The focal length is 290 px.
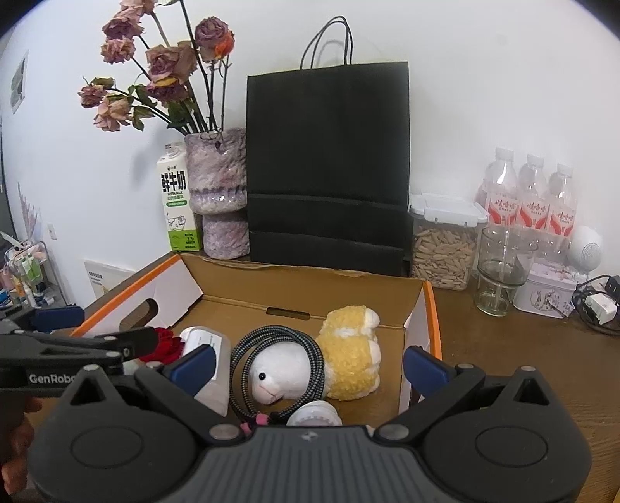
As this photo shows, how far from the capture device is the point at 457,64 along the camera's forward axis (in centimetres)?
32.9

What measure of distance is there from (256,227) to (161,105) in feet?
1.08

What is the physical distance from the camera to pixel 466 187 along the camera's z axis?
43.0cm

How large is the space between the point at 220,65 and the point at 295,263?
0.33m

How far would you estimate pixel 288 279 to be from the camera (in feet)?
1.15

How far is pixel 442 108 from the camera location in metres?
0.38

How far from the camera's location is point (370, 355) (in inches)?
8.95

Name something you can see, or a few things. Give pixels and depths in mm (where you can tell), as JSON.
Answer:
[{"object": "table", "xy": [522, 348], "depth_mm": 285}, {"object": "cardboard box", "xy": [310, 293], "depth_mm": 350}, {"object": "braided cable", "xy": [316, 368]}, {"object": "small white bottle", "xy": [314, 416], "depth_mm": 187}]

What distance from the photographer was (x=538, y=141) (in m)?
0.33

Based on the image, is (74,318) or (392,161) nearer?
(74,318)

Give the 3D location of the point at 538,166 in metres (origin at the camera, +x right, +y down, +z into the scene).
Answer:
(0.373, -0.185, 0.335)

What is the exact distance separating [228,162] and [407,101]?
0.988 feet

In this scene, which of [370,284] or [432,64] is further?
[432,64]

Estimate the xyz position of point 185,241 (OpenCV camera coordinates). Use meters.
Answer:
(-0.269, -0.083, 0.573)

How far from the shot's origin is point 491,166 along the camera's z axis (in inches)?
14.89

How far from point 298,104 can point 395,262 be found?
0.28 metres

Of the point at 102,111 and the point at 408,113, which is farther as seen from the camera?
the point at 102,111

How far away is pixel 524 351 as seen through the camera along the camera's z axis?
0.921 ft
